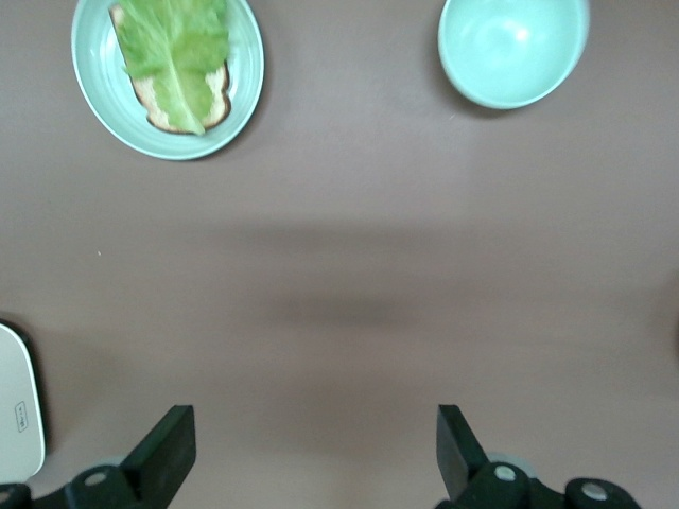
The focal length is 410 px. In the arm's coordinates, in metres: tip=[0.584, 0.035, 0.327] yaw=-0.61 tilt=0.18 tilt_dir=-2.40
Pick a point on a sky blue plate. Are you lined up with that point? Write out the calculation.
Sky blue plate: at (507, 52)
Spot straight below the gripper: (345, 238)
Offset right in the image: about 0.171 m
Offset up in the image: about 0.197 m
Image right, in the arm's axes = (cos(yaw), sin(yaw)) = (cos(-0.61), sin(-0.61)) = (0.820, -0.573)
Image up, in the arm's axes = (-sin(yaw), cos(yaw)) = (0.573, 0.820)
Move = offset right * image right + offset up * image up = 0.171 * (0.820, -0.573) + 0.197 * (0.573, 0.820) = (0.253, 0.064) m
Goal = tip + move = (0.584, 0.035) + (0.253, 0.064) = (0.837, 0.099) m
Distance to move = sqrt(0.253^2 + 0.064^2) = 0.261 m
Lined up (within 0.02 m)? 0.261 >= 0.02, so no
